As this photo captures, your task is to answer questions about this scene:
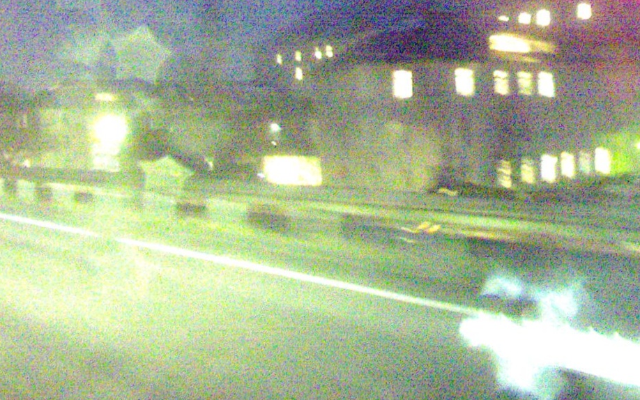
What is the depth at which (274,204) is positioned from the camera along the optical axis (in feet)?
31.0

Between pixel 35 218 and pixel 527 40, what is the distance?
48240 millimetres

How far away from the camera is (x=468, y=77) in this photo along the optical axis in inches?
1944

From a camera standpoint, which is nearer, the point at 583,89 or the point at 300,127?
the point at 583,89

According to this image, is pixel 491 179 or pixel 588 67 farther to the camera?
pixel 588 67

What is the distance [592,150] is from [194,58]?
3605 centimetres

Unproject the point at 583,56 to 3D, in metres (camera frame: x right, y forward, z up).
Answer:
(24.43, 60.98, 12.81)

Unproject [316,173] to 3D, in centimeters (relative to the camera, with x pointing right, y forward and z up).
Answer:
(-14, 5756, 211)

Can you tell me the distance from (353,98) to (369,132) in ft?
9.67

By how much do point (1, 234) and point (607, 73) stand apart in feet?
199

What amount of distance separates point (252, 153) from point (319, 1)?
51041 mm

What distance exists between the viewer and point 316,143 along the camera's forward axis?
57.3 meters

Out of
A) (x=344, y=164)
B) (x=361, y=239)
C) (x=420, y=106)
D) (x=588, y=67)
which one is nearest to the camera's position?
(x=361, y=239)

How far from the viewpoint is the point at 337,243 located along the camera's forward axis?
23.2m

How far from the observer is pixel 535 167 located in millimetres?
54994

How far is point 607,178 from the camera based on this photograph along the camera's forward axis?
62588mm

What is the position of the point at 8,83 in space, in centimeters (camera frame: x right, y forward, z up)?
(-3023, 7244, 1132)

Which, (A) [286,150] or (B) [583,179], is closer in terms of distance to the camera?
(B) [583,179]

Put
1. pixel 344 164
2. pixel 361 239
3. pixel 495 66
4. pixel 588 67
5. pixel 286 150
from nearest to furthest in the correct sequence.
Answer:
1. pixel 361 239
2. pixel 495 66
3. pixel 344 164
4. pixel 588 67
5. pixel 286 150

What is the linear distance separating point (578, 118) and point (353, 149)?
20996mm

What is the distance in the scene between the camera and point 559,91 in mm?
56885

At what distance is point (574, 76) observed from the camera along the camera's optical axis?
5829 centimetres

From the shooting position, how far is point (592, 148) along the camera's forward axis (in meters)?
60.6
